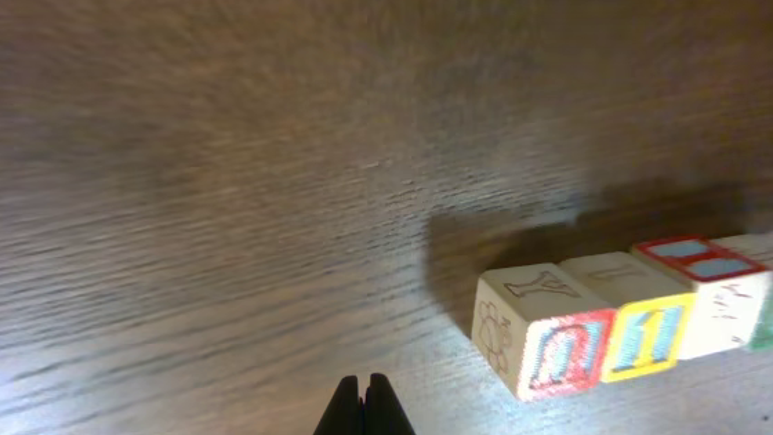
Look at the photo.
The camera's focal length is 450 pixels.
gripper aperture needed for the neighbour block at column 543, row 322, in centimetres? -> 4.1
